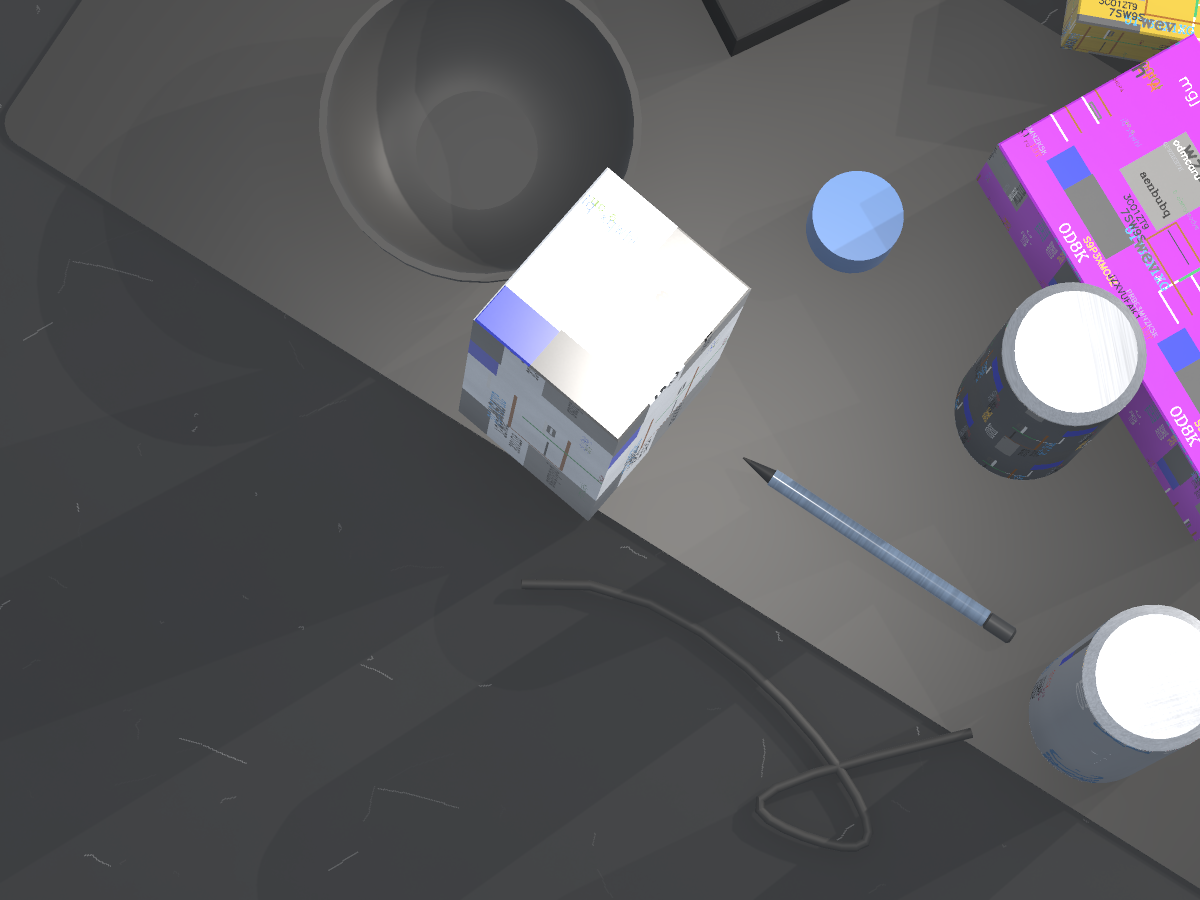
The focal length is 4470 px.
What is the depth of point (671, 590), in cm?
173.2
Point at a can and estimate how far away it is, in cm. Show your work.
Pixel: (1120, 696)
Opposite edges: (1091, 633), (1158, 760)
Span in pixels = √((1158 - 1091)² + (760 - 633)²) = 144 px
Physical span ≈ 5.2 cm
Depth = focal length × physical span / span in pixels = 4470 × 5.2 / 144 = 161.4 cm
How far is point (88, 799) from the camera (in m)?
1.71
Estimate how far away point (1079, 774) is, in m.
1.71
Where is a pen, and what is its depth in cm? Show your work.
Pixel: (885, 552)
Opposite edges: (743, 457), (1012, 636)
Span in pixels = √((1012 - 743)² + (636 - 457)²) = 323 px
Physical span ≈ 12.5 cm
Depth = focal length × physical span / span in pixels = 4470 × 12.5 / 323 = 173.0 cm
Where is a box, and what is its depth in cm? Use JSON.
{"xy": [598, 343], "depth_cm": 155.5}
